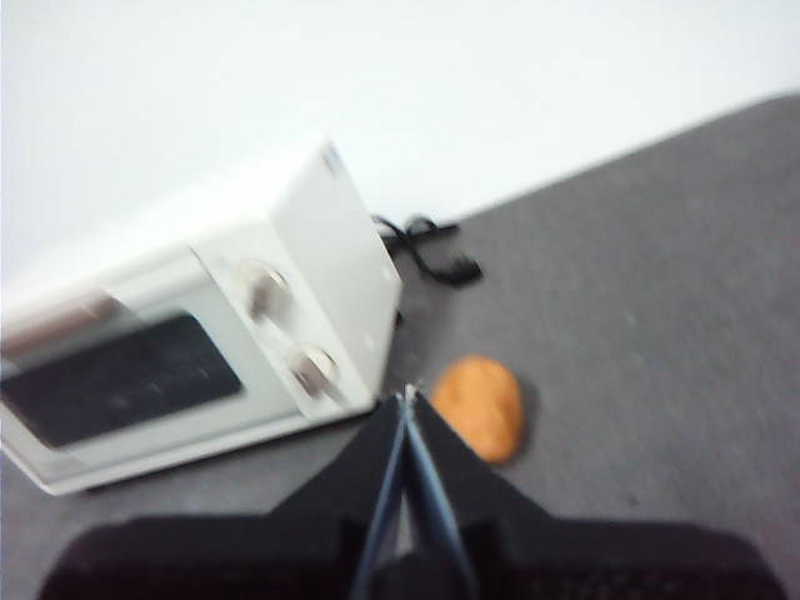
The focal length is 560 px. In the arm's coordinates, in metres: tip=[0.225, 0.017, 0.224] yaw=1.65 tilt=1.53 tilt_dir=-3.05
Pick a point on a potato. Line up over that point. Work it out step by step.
Potato: pixel (486, 408)
Going straight down, the gripper lands: below the image
Error right in the image: about 0.000 m
Error up in the image: about 0.200 m
Image right, in the arm's axes = (cos(yaw), sin(yaw)) = (cos(1.65), sin(1.65)) = (-0.079, 0.997)
Image up, in the arm's axes = (-sin(yaw), cos(yaw)) = (-0.997, -0.079)
Move = error right * image right + error up * image up = 0.000 * (-0.079, 0.997) + 0.200 * (-0.997, -0.079) = (-0.199, -0.016) m
New position = tip + move = (0.225, 0.017) + (-0.199, -0.016) = (0.026, 0.001) m
Distance to move = sqrt((-0.199)^2 + (-0.016)^2) = 0.200 m
Lined up to begin with (within 0.02 m)? 0.200 >= 0.02, so no
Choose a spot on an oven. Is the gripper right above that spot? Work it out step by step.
Oven: pixel (189, 349)
Going straight down, the gripper lands: below the image
Error right in the image: about -0.213 m
Error up in the image: about 0.285 m
Image right, in the arm's axes = (cos(yaw), sin(yaw)) = (cos(1.65), sin(1.65)) = (-0.079, 0.997)
Image up, in the arm's axes = (-sin(yaw), cos(yaw)) = (-0.997, -0.079)
Move = error right * image right + error up * image up = -0.213 * (-0.079, 0.997) + 0.285 * (-0.997, -0.079) = (-0.267, -0.235) m
New position = tip + move = (0.225, 0.017) + (-0.267, -0.235) = (-0.042, -0.218) m
Distance to move = sqrt((-0.267)^2 + (-0.235)^2) = 0.356 m
Lined up (within 0.02 m)? 0.356 >= 0.02, so no
